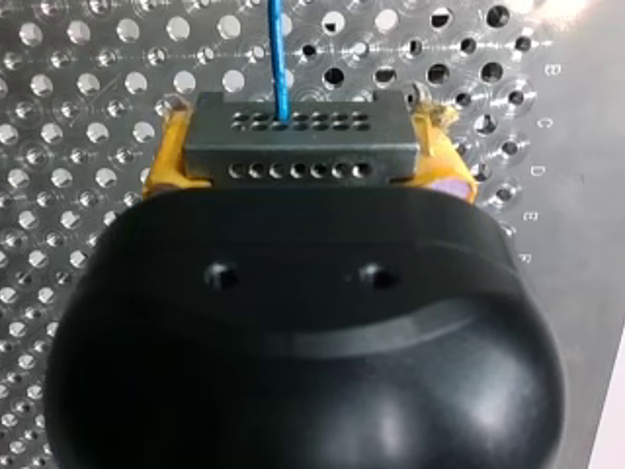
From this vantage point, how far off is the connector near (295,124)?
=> It's about 4.9 inches away.
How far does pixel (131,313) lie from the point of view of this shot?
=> Estimated at 2.9 inches.
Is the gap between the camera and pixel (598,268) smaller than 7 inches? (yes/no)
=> no
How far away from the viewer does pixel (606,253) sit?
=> I'd estimate 10.4 inches.
